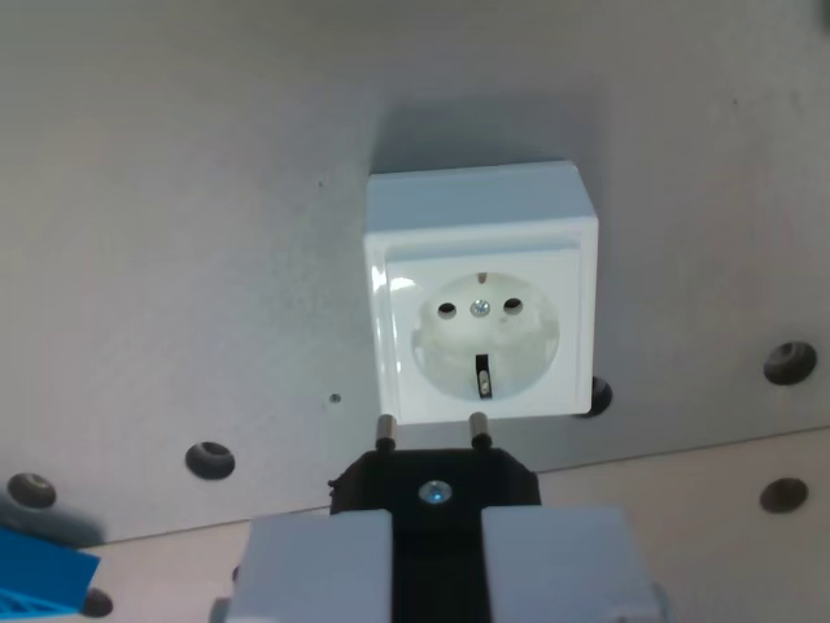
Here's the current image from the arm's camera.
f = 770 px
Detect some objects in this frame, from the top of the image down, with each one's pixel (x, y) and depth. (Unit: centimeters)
1. white power socket: [483, 279], 22.0 cm
2. blue plastic part: [38, 578], 28.5 cm

